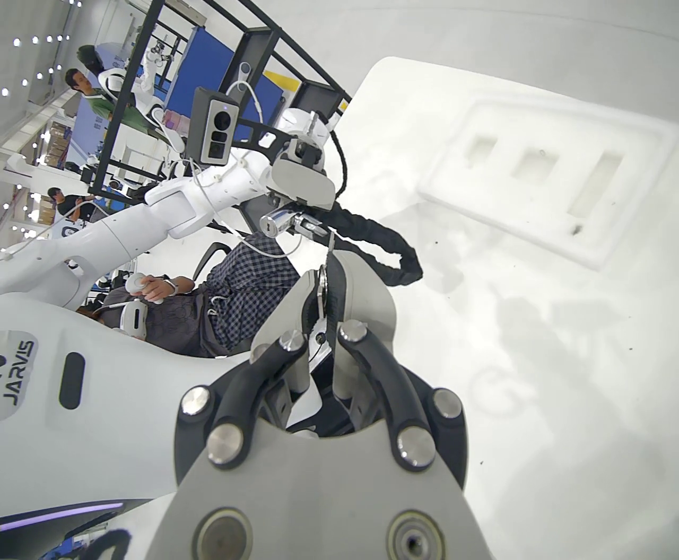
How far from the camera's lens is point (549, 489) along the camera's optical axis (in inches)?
12.47

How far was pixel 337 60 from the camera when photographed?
5.799 ft

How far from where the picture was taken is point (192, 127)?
249 millimetres

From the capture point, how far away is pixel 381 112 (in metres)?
0.626

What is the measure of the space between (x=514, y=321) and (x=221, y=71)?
2138 millimetres

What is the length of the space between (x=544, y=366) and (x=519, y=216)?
0.743 ft

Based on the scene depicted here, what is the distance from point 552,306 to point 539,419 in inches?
6.52

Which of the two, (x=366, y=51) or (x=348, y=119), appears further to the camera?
(x=366, y=51)

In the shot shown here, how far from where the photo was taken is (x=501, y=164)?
0.404 meters

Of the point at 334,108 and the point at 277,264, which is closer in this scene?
the point at 277,264

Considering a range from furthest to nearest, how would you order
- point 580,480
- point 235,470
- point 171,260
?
1. point 171,260
2. point 580,480
3. point 235,470

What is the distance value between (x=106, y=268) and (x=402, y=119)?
2.228ft

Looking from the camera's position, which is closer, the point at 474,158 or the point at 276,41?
the point at 474,158

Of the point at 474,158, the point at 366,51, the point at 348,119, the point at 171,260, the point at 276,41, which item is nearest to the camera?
the point at 474,158

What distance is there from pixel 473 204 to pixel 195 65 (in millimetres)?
1975

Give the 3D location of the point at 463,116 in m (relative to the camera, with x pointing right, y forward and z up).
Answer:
(0.243, 0.460, 0.284)

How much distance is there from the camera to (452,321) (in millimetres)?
446

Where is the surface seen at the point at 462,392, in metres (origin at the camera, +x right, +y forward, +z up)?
(0.218, 0.416, -0.209)

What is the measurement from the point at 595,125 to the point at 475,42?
121.9 cm

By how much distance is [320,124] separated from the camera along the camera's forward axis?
0.323 m

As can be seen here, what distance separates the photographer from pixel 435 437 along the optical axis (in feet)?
0.209

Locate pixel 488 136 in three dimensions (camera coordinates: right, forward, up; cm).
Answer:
(26.8, 42.4, 22.9)

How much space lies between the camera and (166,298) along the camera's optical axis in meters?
0.938
